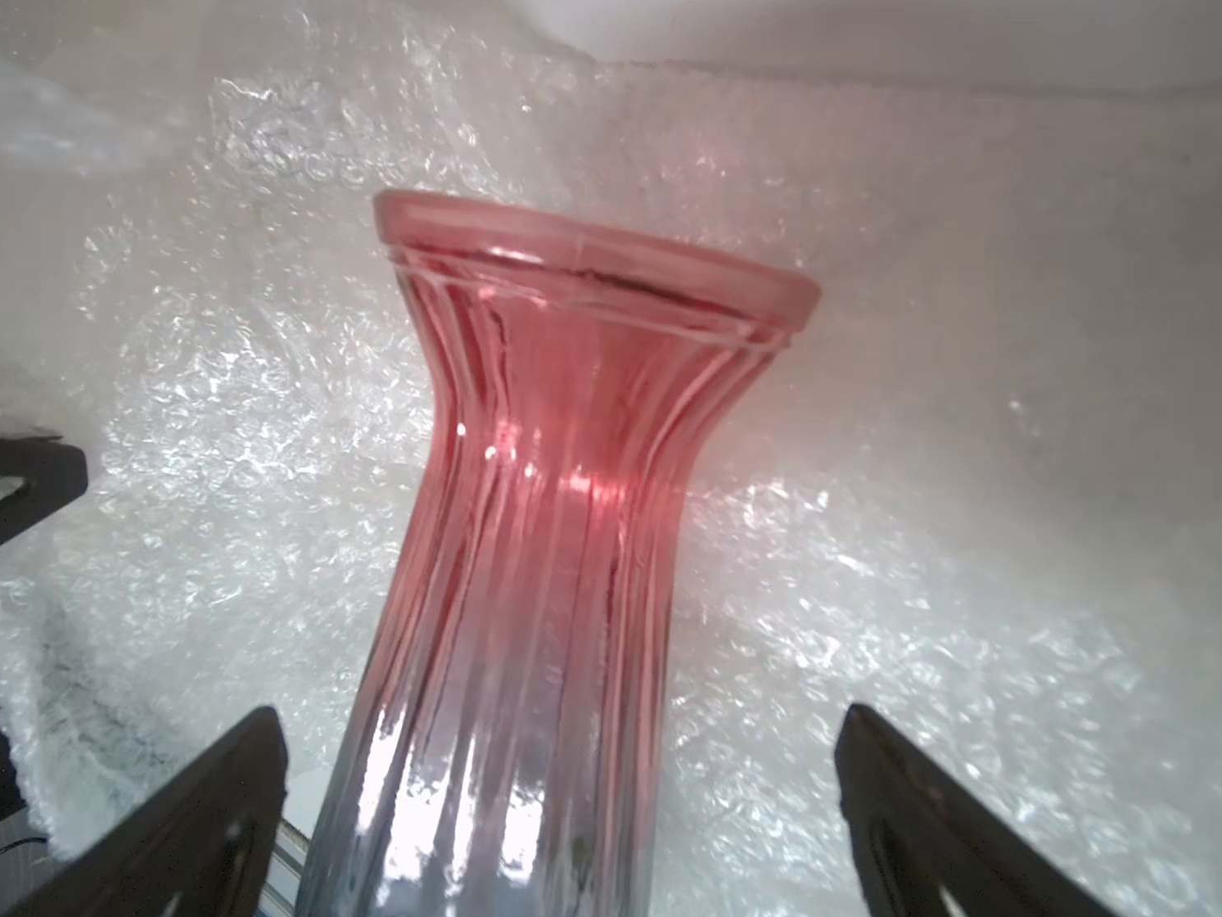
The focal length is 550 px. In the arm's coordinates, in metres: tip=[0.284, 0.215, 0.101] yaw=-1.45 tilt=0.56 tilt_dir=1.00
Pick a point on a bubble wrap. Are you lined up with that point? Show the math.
Bubble wrap: pixel (1005, 513)
Where the gripper would land: (673, 568)
Offset right in the image ≈ 0.082 m
Offset up in the image ≈ 0.027 m
Image right, in the arm's axes = (cos(yaw), sin(yaw)) = (cos(-1.45), sin(-1.45)) = (0.121, -0.993)
Image up, in the arm's axes = (-sin(yaw), cos(yaw)) = (0.993, 0.121)
Move = offset right · image right + offset up · image up = 0.082 · (0.121, -0.993) + 0.027 · (0.993, 0.121) = (0.037, -0.078) m
Target = tip + move = (0.284, 0.215) + (0.037, -0.078) = (0.321, 0.137) m
Length of the move = √(0.037² + (-0.078)²) = 0.086 m
Lined up (within 0.02 m)? 0.086 ≥ 0.02, so no
